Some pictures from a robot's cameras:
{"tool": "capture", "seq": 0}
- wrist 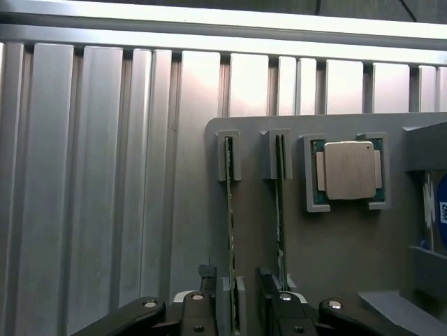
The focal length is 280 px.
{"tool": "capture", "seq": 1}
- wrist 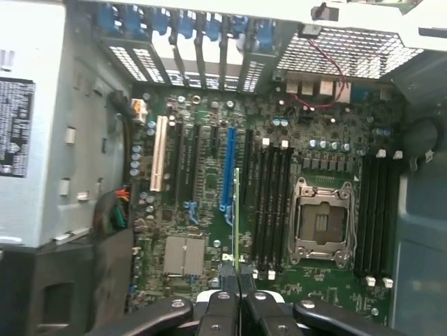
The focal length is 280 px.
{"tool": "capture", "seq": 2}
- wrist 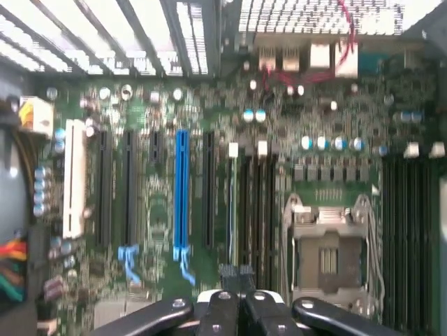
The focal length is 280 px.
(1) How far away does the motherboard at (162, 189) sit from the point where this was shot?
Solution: 216mm
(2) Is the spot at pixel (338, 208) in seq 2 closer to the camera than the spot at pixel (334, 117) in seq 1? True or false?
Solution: True
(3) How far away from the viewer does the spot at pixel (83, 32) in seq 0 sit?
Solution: 222mm
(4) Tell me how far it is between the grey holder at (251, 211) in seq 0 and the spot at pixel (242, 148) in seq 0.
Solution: 49mm
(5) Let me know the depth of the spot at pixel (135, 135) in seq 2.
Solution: 213mm
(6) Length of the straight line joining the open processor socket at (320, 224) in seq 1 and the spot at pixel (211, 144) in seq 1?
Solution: 158mm
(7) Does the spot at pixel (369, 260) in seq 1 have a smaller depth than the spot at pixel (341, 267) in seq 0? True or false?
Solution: False
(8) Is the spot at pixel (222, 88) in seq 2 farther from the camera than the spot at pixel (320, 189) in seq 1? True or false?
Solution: False
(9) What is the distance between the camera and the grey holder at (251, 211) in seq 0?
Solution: 212mm
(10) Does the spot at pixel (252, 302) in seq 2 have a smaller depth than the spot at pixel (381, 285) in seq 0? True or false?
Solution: True
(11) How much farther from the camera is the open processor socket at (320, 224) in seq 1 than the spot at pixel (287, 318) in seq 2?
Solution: 240mm
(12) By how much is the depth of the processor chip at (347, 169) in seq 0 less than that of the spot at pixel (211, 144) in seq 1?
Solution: 117mm
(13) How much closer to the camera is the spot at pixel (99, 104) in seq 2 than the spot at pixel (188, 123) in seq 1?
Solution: 109mm
